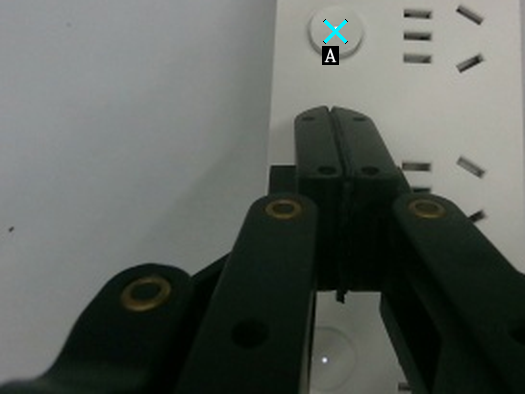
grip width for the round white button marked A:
1.5 cm
